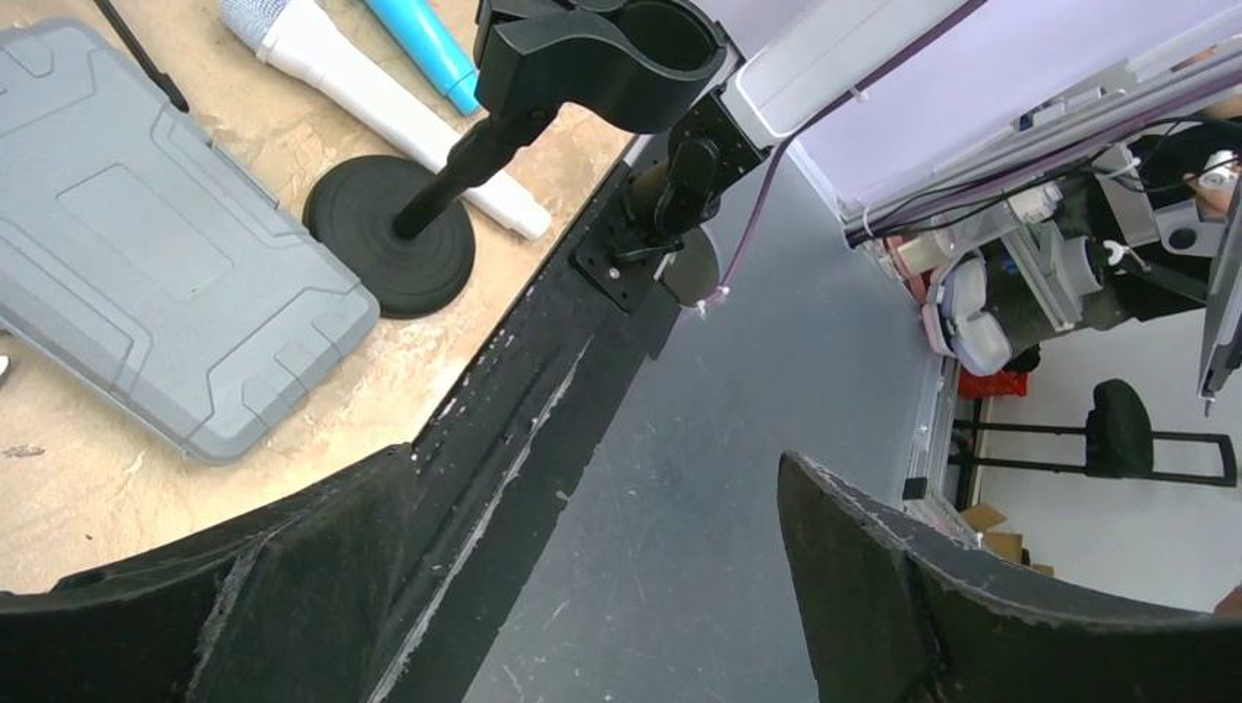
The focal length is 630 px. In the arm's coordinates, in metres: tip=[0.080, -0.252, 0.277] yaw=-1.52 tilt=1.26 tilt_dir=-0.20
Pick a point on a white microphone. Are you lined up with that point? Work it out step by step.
White microphone: at (295, 40)
Spot straight below the gripper: (317, 525)
Error right in the image ~ -0.063 m
Error up in the image ~ 0.268 m
Image right, in the arm's axes = (cos(yaw), sin(yaw)) = (cos(-1.52), sin(-1.52)) = (0.051, -0.999)
Image up, in the arm's axes = (-sin(yaw), cos(yaw)) = (0.999, 0.051)
Move = error right * image right + error up * image up = -0.063 * (0.051, -0.999) + 0.268 * (0.999, 0.051) = (0.265, 0.077) m
Goal = tip + move = (0.080, -0.252) + (0.265, 0.077) = (0.345, -0.175) m
Distance to move = sqrt(0.265**2 + 0.077**2) = 0.276 m
Lined up (within 0.02 m)? 0.276 >= 0.02, so no
